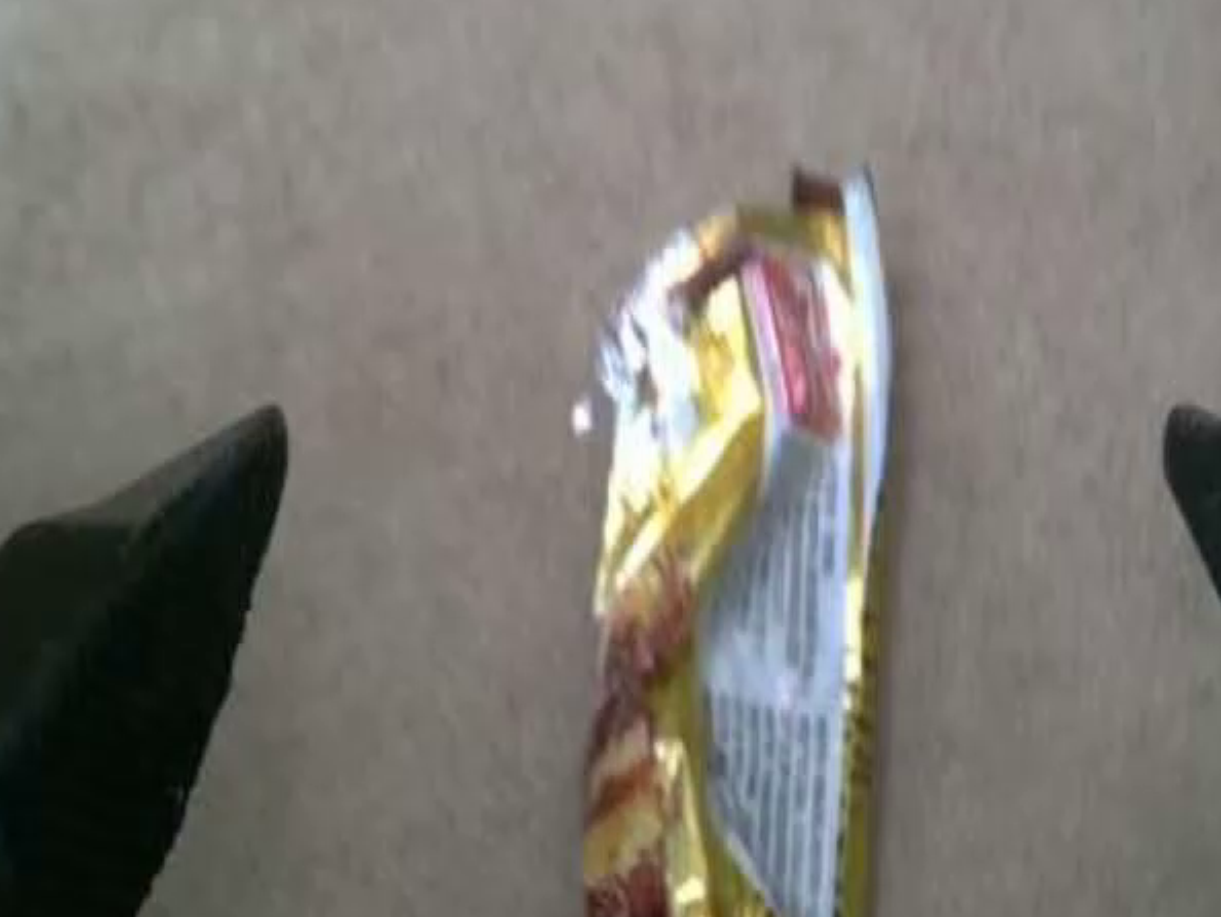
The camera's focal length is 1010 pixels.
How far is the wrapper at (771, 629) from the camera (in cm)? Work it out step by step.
True size ≈ 5.5 cm
Edge pixels: (596, 623), (874, 634)
Apparent size = √((874 − 596)² + (634 − 623)²) = 278 px
Distance = focal length × true size ÷ apparent size = 1010 × 5.5 ÷ 278 = 20.0 cm
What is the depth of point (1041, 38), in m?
0.255
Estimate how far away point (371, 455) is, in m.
0.237
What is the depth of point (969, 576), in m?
0.219
